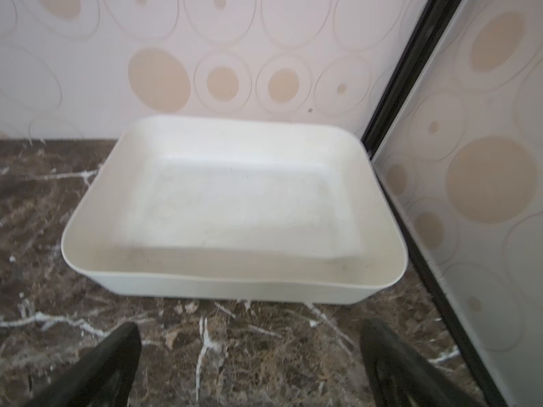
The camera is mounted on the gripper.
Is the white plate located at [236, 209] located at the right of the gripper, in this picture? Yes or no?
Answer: No
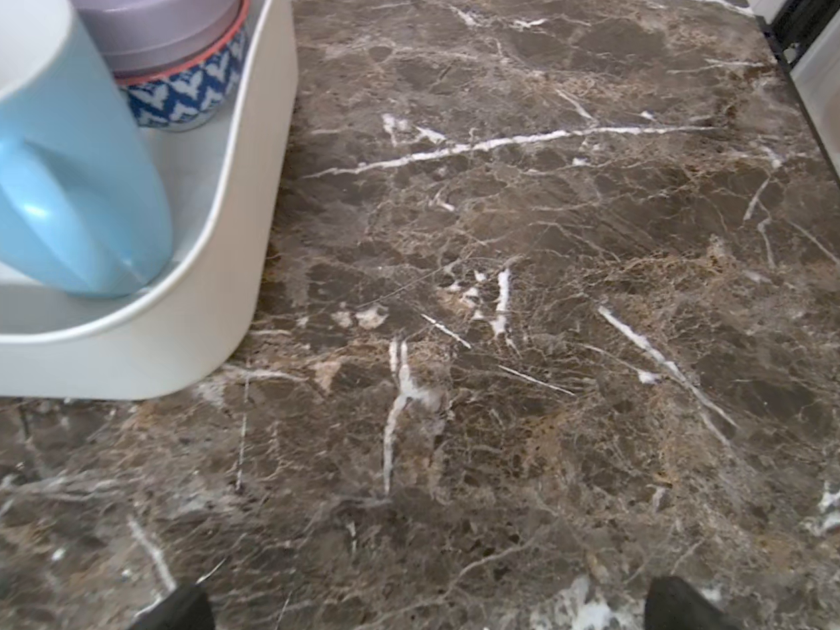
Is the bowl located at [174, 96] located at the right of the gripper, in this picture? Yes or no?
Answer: No
